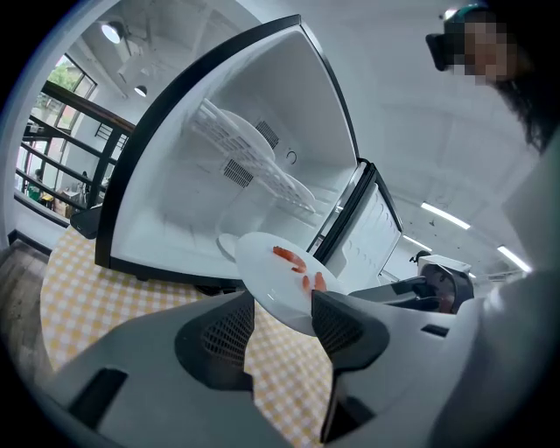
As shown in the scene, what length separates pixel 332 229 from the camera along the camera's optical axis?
0.342 metres

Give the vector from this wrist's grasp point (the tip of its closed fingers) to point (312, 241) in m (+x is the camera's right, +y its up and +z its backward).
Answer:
(0.078, 0.009, -0.249)

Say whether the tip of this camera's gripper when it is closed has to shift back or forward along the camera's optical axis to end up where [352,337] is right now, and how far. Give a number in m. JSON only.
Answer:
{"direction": "back", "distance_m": 0.060}

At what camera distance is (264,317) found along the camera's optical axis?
25.2 centimetres

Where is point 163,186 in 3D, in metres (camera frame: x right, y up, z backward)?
(-0.273, 0.089, -0.237)

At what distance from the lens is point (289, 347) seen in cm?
19.7

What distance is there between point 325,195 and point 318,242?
141 millimetres

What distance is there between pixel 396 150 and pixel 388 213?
10.426 ft

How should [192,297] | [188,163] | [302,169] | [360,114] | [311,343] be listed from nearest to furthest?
[192,297]
[311,343]
[188,163]
[302,169]
[360,114]

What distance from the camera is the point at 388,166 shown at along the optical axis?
2632mm

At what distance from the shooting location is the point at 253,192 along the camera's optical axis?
414 millimetres

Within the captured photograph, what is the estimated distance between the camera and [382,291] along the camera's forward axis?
110 millimetres

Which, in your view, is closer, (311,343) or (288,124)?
(311,343)

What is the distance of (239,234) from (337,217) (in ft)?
1.052

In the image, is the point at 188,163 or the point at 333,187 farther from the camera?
the point at 333,187

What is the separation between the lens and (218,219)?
37.4 centimetres

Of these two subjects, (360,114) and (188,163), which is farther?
(360,114)

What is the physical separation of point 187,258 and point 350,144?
1.442 ft

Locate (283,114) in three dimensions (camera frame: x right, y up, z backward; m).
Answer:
(0.003, 0.315, -0.309)

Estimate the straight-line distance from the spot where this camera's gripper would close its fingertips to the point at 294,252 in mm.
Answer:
45

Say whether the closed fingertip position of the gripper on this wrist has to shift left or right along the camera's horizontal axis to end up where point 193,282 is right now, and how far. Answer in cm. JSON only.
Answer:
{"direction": "left", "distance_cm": 15.1}

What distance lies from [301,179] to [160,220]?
0.424 meters

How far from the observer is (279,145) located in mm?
390

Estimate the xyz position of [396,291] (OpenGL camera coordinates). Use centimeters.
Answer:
(11.8, -6.9, -10.1)

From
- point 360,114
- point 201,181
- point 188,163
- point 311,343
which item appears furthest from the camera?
point 360,114

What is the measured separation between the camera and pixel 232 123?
5.82 inches

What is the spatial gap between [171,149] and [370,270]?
29.62 inches
